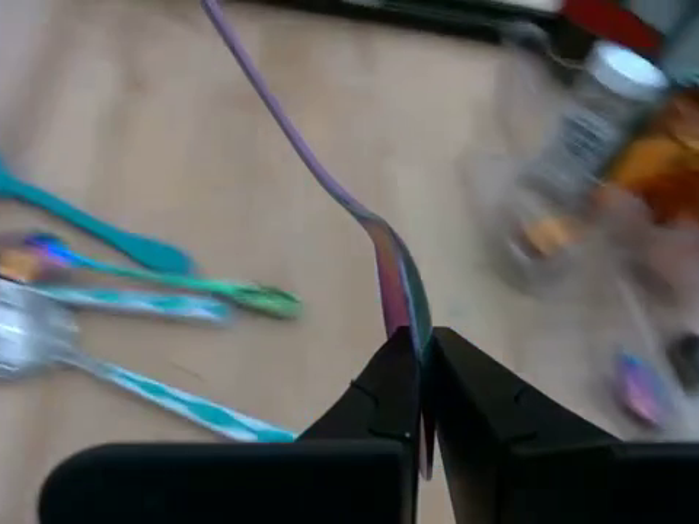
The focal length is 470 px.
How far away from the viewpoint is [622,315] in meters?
0.316

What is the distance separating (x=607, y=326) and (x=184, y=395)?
267 mm

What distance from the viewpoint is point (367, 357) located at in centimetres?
26.2

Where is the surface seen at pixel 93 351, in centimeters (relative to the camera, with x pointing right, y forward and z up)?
(-12.4, 23.5, -4.4)

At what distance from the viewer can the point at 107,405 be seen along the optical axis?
8.72 inches

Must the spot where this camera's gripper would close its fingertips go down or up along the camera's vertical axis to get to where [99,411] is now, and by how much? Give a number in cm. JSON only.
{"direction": "down", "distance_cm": 4.9}

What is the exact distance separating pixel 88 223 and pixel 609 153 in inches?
13.75

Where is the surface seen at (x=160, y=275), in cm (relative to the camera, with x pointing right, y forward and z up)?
(-10.3, 26.4, -0.8)

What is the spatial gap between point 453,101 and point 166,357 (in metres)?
0.332

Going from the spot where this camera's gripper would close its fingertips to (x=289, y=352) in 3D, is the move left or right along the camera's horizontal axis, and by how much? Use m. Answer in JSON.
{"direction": "left", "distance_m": 0.049}

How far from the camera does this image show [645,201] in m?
0.330

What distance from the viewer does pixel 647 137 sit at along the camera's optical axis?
1.021ft

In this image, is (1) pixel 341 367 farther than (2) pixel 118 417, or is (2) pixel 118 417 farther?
(1) pixel 341 367

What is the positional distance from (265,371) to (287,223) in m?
0.102

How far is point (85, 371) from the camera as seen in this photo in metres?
0.229

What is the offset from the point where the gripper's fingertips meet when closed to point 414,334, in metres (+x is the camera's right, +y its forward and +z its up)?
(-0.003, -0.010, 0.004)

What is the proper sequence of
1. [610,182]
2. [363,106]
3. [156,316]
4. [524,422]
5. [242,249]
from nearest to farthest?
[524,422] < [156,316] < [242,249] < [610,182] < [363,106]

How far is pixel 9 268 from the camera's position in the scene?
9.79 inches

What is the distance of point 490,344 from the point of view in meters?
0.281

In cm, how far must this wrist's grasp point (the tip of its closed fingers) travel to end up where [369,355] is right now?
15.8

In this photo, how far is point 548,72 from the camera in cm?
50.3

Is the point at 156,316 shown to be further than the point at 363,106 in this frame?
No

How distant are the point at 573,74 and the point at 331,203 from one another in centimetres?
33.3

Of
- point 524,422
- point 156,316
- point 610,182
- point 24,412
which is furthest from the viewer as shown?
point 610,182

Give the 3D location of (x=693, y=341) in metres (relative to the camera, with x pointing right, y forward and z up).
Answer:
(0.235, 0.304, -0.054)

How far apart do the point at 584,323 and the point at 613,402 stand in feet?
0.176

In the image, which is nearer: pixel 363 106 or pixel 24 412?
pixel 24 412
